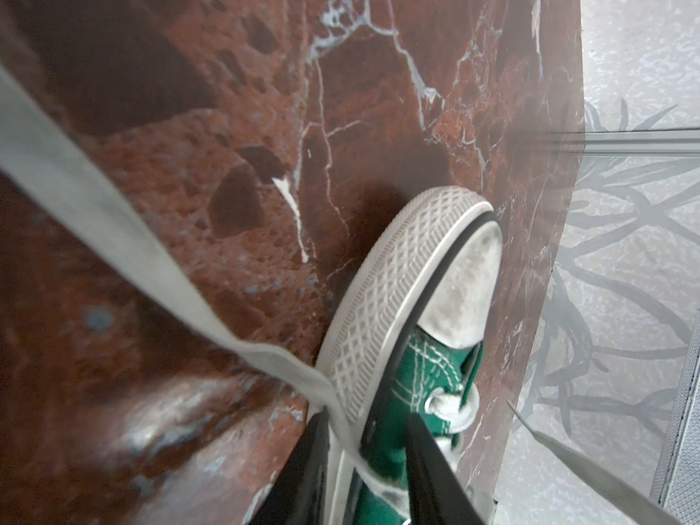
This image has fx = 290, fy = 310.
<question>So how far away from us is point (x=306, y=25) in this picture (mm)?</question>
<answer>81 mm</answer>
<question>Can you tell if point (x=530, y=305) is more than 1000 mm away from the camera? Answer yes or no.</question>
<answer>no</answer>
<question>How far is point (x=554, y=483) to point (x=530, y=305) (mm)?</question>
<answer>383 mm</answer>
